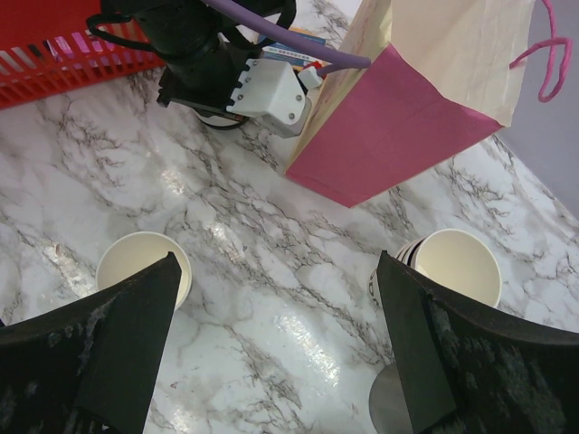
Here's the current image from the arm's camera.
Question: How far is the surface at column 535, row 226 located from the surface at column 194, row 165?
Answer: ~51.7 centimeters

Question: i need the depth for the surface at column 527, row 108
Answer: ~51.4 centimeters

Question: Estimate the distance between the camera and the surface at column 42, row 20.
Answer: ~36.8 centimeters

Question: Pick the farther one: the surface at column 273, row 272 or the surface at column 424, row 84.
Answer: the surface at column 273, row 272

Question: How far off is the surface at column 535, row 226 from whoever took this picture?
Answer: ~53.9 centimeters

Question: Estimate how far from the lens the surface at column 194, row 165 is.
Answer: ~49.0 centimeters

